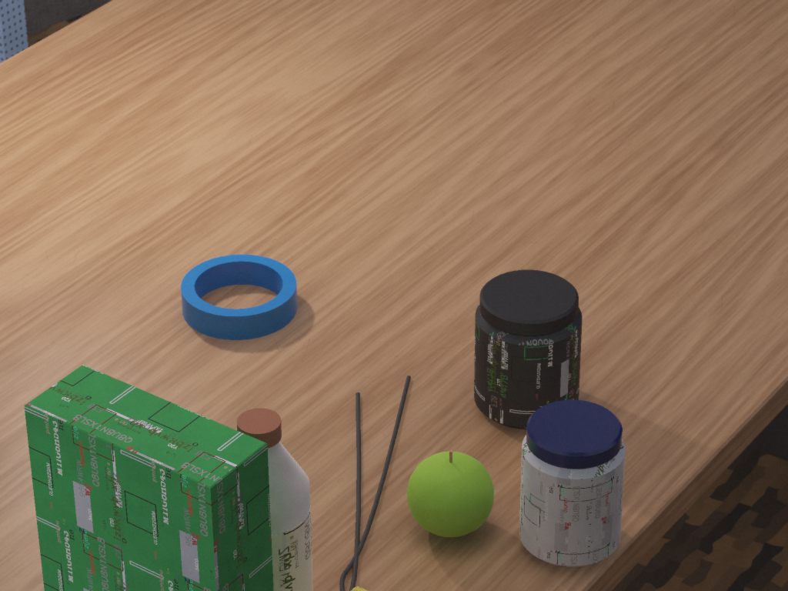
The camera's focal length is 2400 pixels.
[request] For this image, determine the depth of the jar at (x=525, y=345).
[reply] 1.87 metres
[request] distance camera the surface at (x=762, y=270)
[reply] 2.12 metres
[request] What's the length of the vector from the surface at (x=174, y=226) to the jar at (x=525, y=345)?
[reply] 0.45 metres
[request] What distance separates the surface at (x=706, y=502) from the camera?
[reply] 3.30 metres
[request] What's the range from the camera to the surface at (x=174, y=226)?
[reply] 2.19 metres
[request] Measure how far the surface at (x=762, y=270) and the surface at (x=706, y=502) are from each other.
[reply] 1.22 metres
